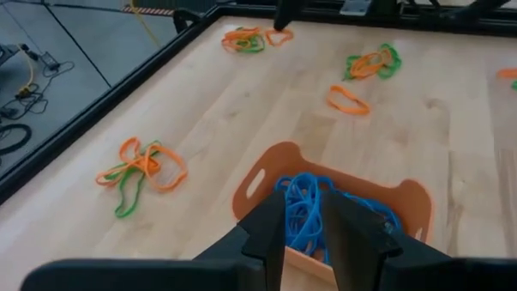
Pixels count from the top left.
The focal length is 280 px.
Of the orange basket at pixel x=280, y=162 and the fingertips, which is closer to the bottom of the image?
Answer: The fingertips.
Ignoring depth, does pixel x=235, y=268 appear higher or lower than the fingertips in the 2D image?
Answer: Lower.
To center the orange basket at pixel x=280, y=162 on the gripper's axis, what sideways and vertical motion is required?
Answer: Left by 0.7 centimeters, then down by 4.7 centimeters.
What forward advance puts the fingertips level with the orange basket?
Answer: 16.9 centimeters.
